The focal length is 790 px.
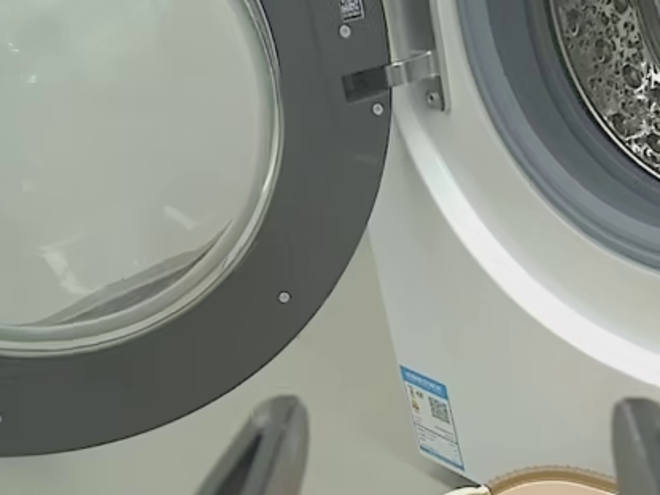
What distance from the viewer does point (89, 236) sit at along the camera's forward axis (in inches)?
19.99

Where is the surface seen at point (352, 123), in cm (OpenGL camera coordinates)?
(1.5, 8.4, -55.6)

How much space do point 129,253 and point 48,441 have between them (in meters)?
0.140

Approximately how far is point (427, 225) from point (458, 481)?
313 mm

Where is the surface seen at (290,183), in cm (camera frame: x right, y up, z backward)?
(-2.7, 4.2, -54.7)

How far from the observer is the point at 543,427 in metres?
0.626

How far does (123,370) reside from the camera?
0.541 m

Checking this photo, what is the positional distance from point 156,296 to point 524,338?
27.5cm

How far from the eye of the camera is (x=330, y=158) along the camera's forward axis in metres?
0.555

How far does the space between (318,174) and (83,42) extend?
0.544 feet

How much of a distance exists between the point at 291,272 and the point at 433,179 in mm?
134

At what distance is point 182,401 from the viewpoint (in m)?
0.563

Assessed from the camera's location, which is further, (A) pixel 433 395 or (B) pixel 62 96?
(A) pixel 433 395

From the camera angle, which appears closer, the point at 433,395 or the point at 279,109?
the point at 279,109

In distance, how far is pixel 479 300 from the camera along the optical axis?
622 millimetres

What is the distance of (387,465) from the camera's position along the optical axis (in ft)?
2.793

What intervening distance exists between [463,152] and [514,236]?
0.241 feet

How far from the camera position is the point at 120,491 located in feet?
3.012

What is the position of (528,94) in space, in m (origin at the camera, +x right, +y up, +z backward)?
(0.134, 0.103, -0.536)

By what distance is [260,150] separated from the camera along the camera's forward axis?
533mm
